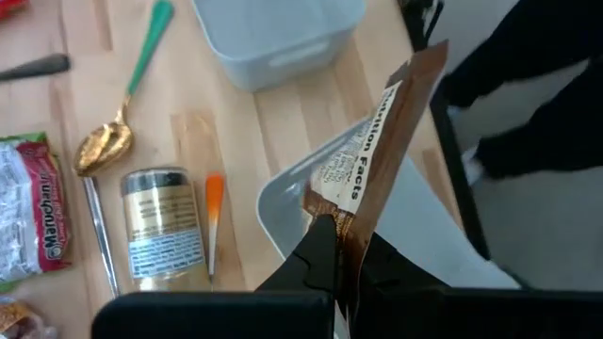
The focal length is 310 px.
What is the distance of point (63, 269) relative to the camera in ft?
0.91

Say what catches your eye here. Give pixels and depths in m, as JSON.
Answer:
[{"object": "brown snack wrapper", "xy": [370, 174], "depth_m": 0.088}]

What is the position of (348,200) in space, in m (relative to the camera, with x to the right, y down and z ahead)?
(0.014, 0.009, 0.096)

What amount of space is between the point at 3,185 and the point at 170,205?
0.14 m

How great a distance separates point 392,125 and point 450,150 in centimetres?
28.2

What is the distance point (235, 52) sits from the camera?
12.60 inches

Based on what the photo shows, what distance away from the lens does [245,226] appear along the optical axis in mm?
299

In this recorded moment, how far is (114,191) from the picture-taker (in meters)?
0.29

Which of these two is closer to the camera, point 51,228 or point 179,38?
point 51,228

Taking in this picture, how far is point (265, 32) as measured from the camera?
0.33m

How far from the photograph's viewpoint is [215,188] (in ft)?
0.98

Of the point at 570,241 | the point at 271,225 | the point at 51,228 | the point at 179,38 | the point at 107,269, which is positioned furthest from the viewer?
the point at 570,241

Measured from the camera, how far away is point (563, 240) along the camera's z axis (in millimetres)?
1181

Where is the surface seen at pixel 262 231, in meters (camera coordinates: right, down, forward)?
(-0.041, 0.058, 0.300)

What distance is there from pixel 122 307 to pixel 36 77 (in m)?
0.38

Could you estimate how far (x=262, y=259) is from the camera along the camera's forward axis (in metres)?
0.30

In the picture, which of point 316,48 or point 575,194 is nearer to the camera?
point 316,48

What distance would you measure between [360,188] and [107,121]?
0.994 feet
